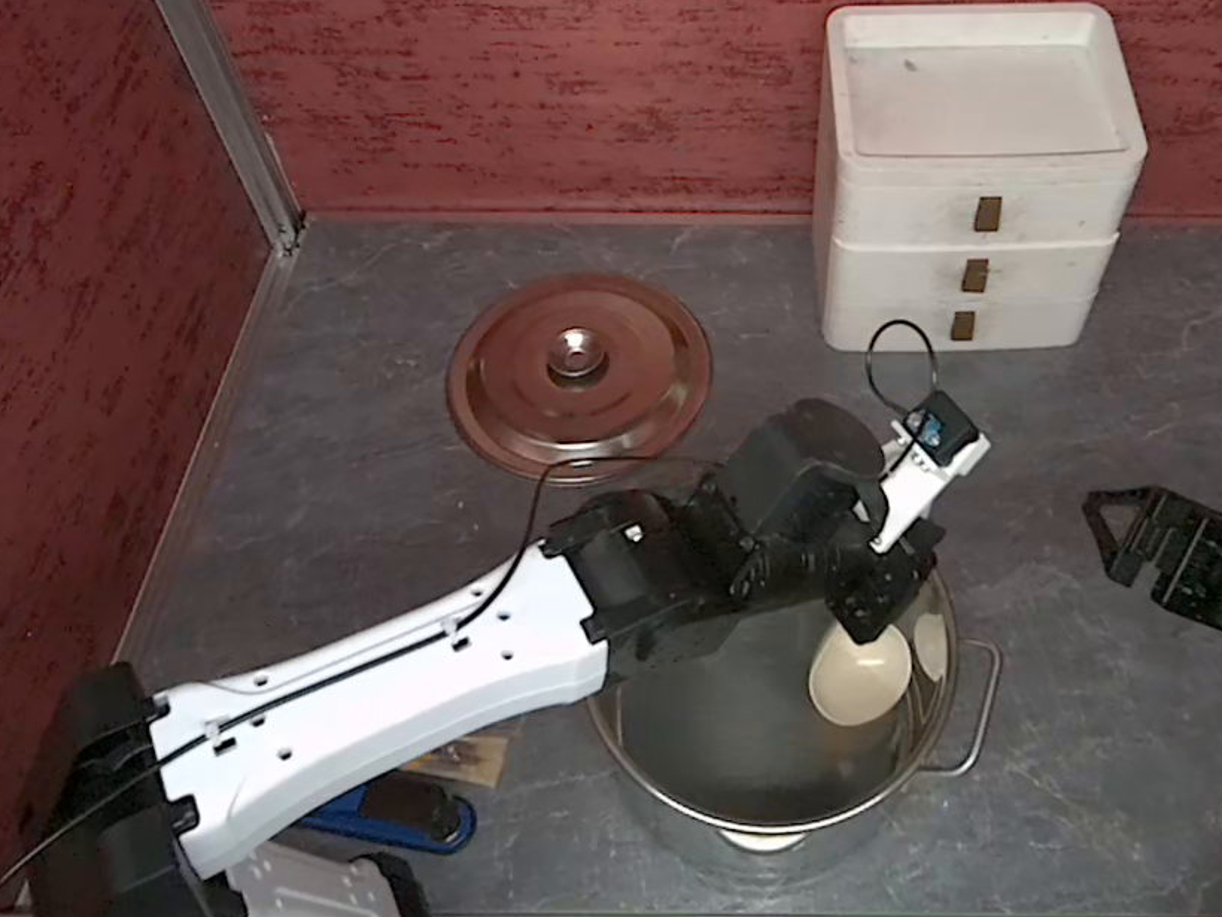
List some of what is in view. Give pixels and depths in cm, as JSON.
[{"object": "white three-drawer box", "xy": [979, 169], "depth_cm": 93.5}]
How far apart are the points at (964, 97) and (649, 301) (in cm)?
39.0
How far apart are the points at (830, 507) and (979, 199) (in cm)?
49.6
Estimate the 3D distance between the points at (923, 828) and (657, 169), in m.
0.722
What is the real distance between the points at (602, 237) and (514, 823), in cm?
62.2
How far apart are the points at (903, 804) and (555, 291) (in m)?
0.631
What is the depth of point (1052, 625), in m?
0.932
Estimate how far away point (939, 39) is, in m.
1.044
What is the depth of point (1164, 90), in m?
1.124
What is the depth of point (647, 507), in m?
0.552
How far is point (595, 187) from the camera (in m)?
1.238
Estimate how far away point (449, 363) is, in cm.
110.2
